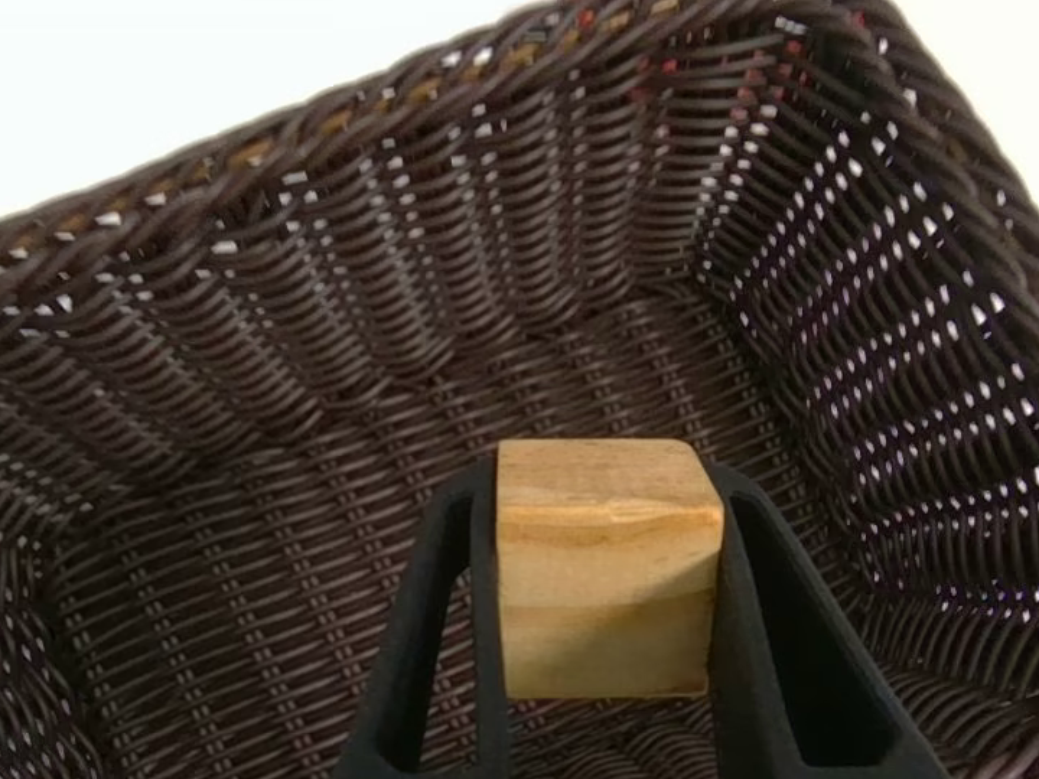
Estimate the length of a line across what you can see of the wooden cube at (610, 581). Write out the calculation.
Physical size ≈ 3.2 cm
Opposite edges: (610, 440), (610, 698)
Apparent size = 698 - 440 = 258 px
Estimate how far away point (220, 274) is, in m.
0.23
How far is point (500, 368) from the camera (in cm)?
29.2
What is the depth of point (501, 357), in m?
0.29
